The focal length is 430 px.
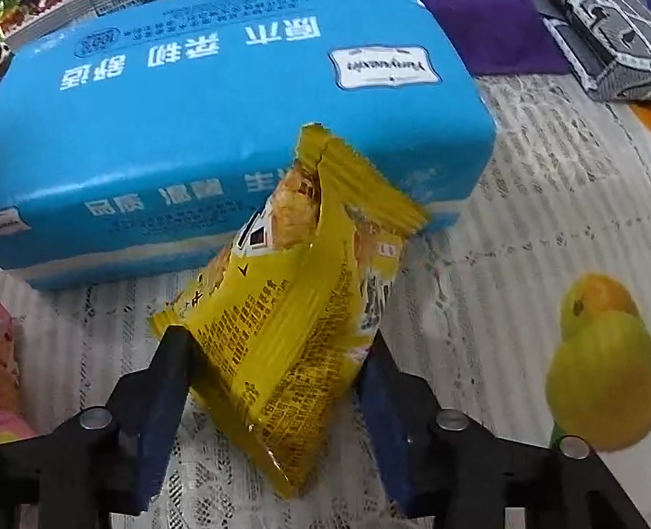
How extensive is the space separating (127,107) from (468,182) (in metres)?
0.094

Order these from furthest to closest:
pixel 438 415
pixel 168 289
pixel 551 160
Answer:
pixel 551 160 > pixel 168 289 > pixel 438 415

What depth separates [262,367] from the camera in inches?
3.59

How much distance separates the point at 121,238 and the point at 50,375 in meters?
0.062

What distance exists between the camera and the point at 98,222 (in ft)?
0.326

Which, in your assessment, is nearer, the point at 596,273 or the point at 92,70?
the point at 92,70

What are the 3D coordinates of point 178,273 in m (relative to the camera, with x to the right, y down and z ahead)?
(-0.050, 0.003, 0.140)

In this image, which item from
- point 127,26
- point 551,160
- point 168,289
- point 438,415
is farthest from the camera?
point 551,160

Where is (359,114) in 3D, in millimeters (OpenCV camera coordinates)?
(8, -34, 94)

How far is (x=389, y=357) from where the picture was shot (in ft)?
0.338

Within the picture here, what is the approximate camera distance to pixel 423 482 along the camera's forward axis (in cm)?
7.0

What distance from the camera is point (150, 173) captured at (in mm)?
91

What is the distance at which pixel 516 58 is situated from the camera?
176 millimetres

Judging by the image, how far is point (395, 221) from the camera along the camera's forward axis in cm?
9.1

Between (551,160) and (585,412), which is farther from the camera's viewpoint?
(551,160)

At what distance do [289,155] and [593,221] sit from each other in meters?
0.128

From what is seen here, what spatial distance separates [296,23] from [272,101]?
3.1 cm

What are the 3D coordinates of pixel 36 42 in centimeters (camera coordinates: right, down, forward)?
(-10.6, -8.2, 11.6)

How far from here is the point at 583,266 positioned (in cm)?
13.9

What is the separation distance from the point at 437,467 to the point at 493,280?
0.267 ft

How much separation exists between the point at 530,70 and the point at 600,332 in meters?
0.132

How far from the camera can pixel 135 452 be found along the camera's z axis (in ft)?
0.223
